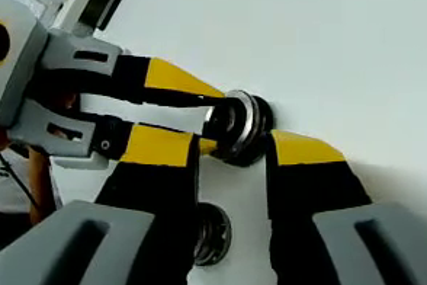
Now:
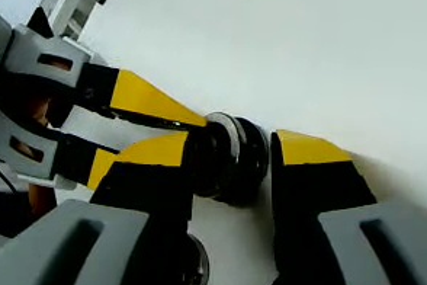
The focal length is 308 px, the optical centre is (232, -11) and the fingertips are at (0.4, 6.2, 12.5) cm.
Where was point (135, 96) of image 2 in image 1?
[167, 77]
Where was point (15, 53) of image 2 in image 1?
[51, 52]
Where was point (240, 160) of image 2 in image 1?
[256, 129]
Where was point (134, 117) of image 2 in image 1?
[165, 95]
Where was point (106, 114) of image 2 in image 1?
[135, 100]
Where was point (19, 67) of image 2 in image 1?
[56, 63]
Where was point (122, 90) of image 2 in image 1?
[155, 73]
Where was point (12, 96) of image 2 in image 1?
[46, 91]
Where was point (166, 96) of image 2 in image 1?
[192, 77]
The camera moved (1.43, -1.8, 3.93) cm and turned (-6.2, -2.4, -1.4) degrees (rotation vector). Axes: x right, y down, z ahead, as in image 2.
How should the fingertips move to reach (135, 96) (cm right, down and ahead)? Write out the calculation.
Match in image 1: (167, 77)
Lens distortion: significant, but it mostly cancels in the depth
Corrected for the turn = (167, 77) rotated by (6.2, 2.4, 1.4) degrees = (180, 40)
Shift in y = 40 − 96 = -56 px
Pixels from centre = 40 − (-11) = 51 px
Depth = (focal length × move down − pixels from centre × move ahead) / shift = (308 × (-1.8) − 51 × 3.93) / (-56) = (-554.4 − 200.43) / (-56) = -754.83 / (-56) = 13.5 cm
Right of the camera ≈ -4.6 cm
Down from the camera ≈ 5.1 cm
From the fingertips = (right, down, depth) − fingertips = (-4.6, 5.1, 13.5) − (0.4, 6.2, 12.5) = (-5.0, -1.1, 1.0) cm
Between the fingers? maybe
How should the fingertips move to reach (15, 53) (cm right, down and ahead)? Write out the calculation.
Match in image 1: (51, 52)
Lens distortion: too large to triangulate
Depth by eye ≈ 14.1 cm
Right of the camera ≈ -12.4 cm
Down from the camera ≈ 3.6 cm
From the fingertips = (right, down, depth) − fingertips = (-12.4, 3.6, 14.1) − (0.4, 6.2, 12.5) = (-12.8, -2.6, 1.6) cm
Between the fingers? no
